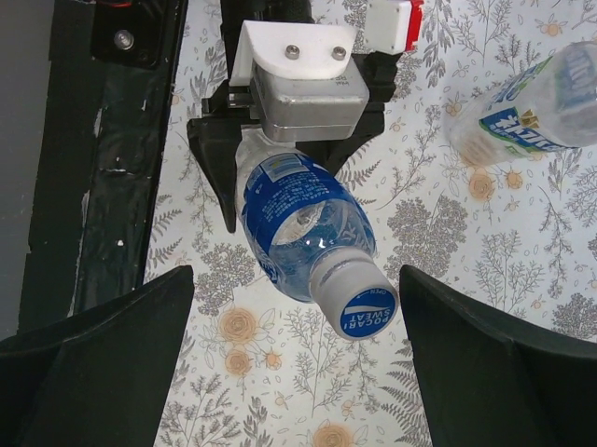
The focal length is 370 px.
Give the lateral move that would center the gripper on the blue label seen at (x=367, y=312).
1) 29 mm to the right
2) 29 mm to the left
1) 29 mm to the right
